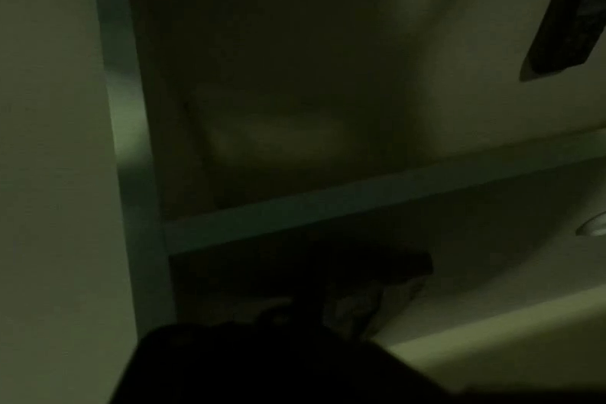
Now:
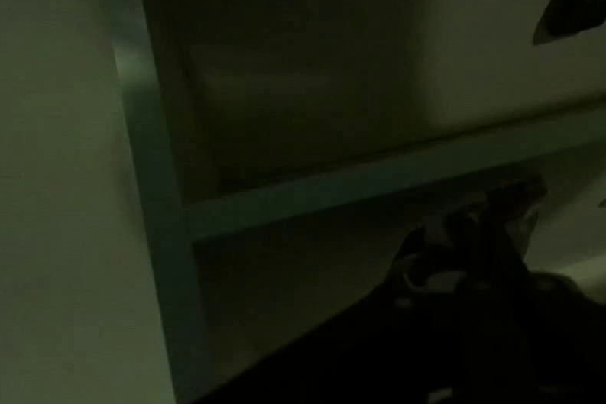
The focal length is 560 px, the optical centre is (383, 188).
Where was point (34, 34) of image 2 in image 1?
[40, 72]
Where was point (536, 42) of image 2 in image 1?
[522, 79]
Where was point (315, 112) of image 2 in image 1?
[309, 147]
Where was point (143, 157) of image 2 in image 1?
[133, 182]
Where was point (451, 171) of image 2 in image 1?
[421, 195]
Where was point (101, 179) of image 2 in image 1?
[101, 211]
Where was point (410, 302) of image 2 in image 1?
on the gripper
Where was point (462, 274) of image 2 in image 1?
on the gripper
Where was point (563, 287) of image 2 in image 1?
on the gripper
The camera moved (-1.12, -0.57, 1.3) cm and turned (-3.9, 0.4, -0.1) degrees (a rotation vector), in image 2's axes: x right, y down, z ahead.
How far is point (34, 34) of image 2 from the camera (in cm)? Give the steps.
Match in image 1: (40, 72)
Lens distortion: small
Without the rotation = (40, 72) rotated by (3.9, -0.4, 0.1) degrees = (29, 30)
Shift in x = 29 - 34 = -5 px, too small to triangulate
Depth by eye ≈ 33.2 cm
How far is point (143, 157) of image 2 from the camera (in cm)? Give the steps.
Match in image 1: (133, 182)
Lens distortion: small
Without the rotation = (133, 182) rotated by (3.9, -0.4, 0.1) degrees = (128, 143)
Shift in x = 128 - 143 = -15 px
Pixels from centre = 128 - 383 = -255 px
Depth = (focal length · move right - pixels from centre · move ahead) / shift = (560 · (-1.12) - (-255) · 1.3) / (-15) = (-627.2 - (-331.5)) / (-15) = -295.7 / (-15) = 19.7 cm
